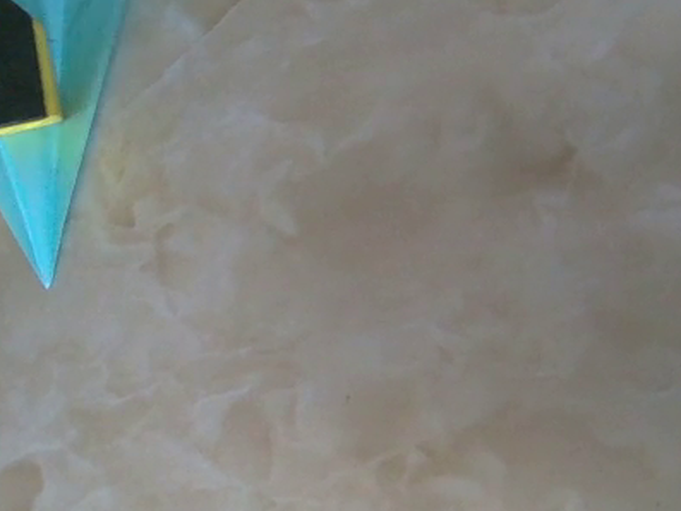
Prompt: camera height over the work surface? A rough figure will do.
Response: 0.17 m

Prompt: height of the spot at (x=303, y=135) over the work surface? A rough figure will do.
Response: 0.00 m

